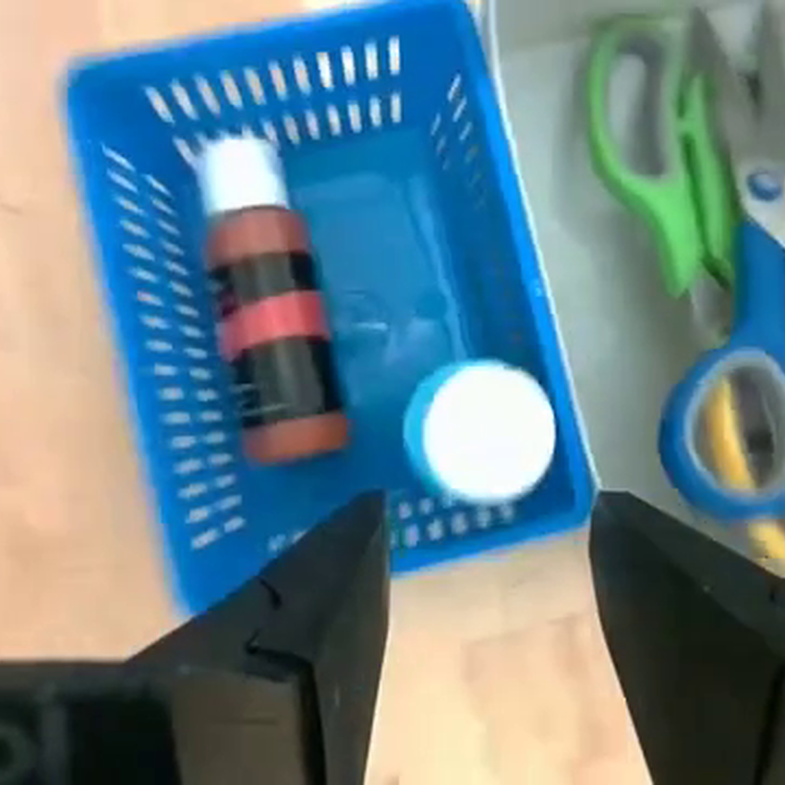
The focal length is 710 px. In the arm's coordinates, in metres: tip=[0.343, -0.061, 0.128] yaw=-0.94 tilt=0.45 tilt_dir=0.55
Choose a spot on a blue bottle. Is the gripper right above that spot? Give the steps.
Blue bottle: at (480, 428)
Spot straight below the gripper: (466, 504)
Gap right in the picture ≈ 0.003 m
Gap up in the picture ≈ 0.015 m
Picture right, in the arm's axes = (cos(yaw), sin(yaw)) = (cos(-0.94), sin(-0.94)) = (0.590, -0.808)
Picture up, in the arm's axes = (-sin(yaw), cos(yaw)) = (0.808, 0.590)
Move = gap right · picture right + gap up · picture up = 0.003 · (0.590, -0.808) + 0.015 · (0.808, 0.590) = (0.014, 0.006) m
Goal = tip + move = (0.343, -0.061) + (0.014, 0.006) = (0.357, -0.055) m
Distance to move = √(0.014² + 0.006²) = 0.015 m
Lined up (within 0.02 m)? 0.015 < 0.02, so yes
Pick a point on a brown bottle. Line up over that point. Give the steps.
Brown bottle: at (267, 308)
Spot straight below the gripper: (466, 504)
Gap right in the picture ≈ -0.052 m
Gap up in the picture ≈ 0.053 m
Picture right, in the arm's axes = (cos(yaw), sin(yaw)) = (cos(-0.94), sin(-0.94)) = (0.590, -0.808)
Picture up, in the arm's axes = (-sin(yaw), cos(yaw)) = (0.808, 0.590)
Move = gap right · picture right + gap up · picture up = -0.052 · (0.590, -0.808) + 0.053 · (0.808, 0.590) = (0.012, 0.073) m
Goal = tip + move = (0.343, -0.061) + (0.012, 0.073) = (0.355, 0.012) m
Distance to move = √(0.012² + 0.073²) = 0.074 m
Lined up before moving (within 0.02 m)? 0.074 ≥ 0.02, so no
